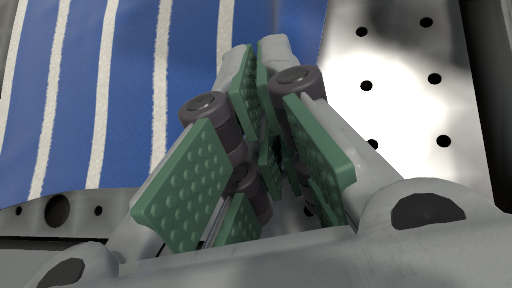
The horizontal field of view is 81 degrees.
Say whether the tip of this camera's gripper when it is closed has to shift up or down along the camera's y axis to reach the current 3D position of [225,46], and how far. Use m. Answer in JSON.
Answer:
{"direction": "up", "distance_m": 0.053}

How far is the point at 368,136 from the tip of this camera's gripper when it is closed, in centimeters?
7.2

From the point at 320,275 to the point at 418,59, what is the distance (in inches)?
6.90

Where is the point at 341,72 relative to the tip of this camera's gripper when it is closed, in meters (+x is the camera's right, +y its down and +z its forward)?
(0.046, -0.029, 0.054)

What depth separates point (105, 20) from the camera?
24.3cm

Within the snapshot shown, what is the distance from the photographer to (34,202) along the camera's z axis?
222mm

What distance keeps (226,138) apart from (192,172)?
0.066 feet

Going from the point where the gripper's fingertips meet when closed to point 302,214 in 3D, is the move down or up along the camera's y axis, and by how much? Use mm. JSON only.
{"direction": "down", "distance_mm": 55}

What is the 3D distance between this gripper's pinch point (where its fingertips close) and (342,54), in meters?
0.084

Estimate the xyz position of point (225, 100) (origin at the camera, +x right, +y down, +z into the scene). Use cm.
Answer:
(-0.9, -1.3, 8.8)

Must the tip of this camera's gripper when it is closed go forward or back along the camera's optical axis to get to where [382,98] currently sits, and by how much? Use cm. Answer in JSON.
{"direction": "forward", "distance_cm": 4.5}

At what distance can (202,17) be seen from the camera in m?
0.219

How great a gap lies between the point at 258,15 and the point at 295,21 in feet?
0.179

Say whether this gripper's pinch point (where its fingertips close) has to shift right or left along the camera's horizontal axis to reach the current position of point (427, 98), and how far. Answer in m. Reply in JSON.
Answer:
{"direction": "right", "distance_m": 0.089}

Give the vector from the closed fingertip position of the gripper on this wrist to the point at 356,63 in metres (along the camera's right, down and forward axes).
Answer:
(0.055, -0.034, 0.053)

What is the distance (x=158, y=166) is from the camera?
7.1 cm

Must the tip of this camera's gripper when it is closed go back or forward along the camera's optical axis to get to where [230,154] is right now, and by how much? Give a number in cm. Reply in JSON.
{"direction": "back", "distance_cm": 3.6}

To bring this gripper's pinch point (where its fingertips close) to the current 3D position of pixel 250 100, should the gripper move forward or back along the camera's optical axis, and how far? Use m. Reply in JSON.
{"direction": "back", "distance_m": 0.027}

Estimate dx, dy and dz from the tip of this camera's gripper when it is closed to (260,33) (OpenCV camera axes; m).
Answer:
(-0.003, -0.060, 0.074)

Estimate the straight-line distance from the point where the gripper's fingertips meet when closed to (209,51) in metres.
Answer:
0.104
